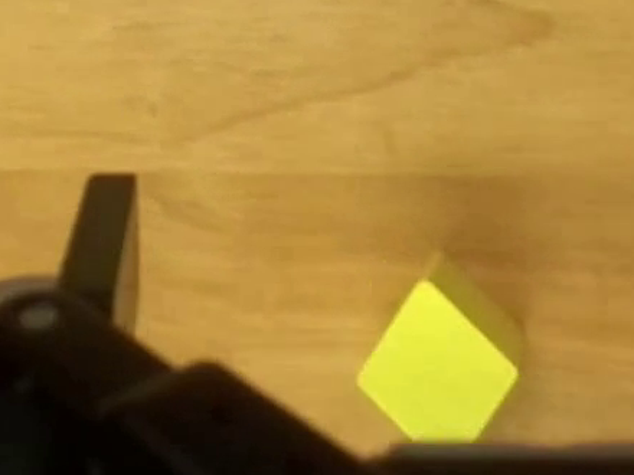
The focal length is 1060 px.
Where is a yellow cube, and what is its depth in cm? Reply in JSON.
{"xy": [437, 376], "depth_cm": 22.9}
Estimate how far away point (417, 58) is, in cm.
26.0
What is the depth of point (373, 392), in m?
0.233
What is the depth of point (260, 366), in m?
0.276
